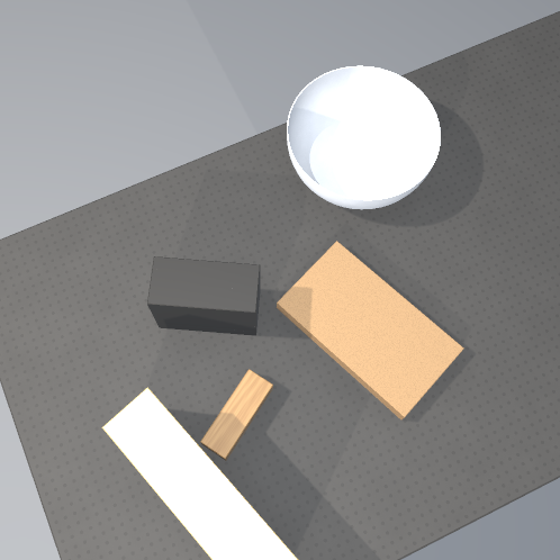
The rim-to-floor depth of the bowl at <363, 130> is 0.07 meters.
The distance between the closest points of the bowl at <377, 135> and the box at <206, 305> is 0.12 meters.
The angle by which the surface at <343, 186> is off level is 0 deg.
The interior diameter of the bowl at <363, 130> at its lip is 0.18 meters.
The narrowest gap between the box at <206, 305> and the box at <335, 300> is 0.02 meters.
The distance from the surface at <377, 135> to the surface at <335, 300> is 0.23 meters.
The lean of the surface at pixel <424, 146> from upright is 25 deg.
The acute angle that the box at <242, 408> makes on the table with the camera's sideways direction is 57 deg.
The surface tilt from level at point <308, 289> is 0 deg.
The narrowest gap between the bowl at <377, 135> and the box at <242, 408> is 0.21 meters.
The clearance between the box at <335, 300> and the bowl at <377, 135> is 0.04 meters.
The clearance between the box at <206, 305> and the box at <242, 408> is 0.04 meters.
